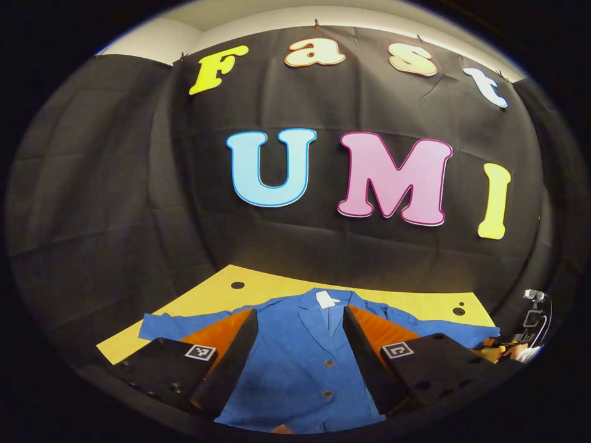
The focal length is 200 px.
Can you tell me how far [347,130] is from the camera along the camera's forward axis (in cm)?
55.1

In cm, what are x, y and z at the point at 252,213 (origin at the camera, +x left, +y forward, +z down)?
(16.9, 76.6, -3.8)

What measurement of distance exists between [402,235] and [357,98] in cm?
54.2

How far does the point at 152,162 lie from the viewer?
2.392 ft

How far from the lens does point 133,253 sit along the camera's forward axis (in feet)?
2.317

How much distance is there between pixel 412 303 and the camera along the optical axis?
59.2 centimetres

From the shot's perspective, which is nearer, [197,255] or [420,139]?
[420,139]

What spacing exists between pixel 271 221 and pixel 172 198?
0.533 m

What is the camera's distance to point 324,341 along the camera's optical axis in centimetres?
43.4

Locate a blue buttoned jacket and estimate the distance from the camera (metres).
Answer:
[301, 363], 0.364 metres

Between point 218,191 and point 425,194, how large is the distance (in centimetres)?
77.8

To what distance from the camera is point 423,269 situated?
57.1 cm

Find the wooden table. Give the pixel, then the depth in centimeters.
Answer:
(212, 295), 64.8 centimeters

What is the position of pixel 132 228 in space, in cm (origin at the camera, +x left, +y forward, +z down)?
(77.7, 69.8, 2.9)

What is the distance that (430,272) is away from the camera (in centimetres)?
55.9

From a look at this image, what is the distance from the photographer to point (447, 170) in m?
0.463

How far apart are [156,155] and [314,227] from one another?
0.840 metres

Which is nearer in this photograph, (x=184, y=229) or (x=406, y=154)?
(x=406, y=154)

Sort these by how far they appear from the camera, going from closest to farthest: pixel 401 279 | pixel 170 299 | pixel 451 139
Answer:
pixel 451 139, pixel 401 279, pixel 170 299
